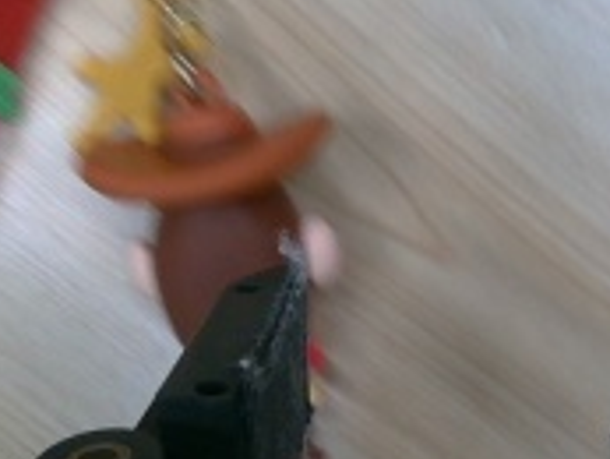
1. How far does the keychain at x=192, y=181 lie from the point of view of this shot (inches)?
roughly 4.8 inches
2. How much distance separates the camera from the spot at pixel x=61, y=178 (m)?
roughly 0.154 meters
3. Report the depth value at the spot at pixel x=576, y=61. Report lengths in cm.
roughly 14.2 centimeters
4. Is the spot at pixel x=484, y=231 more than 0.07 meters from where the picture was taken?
yep
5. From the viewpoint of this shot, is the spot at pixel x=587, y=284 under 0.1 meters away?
nope
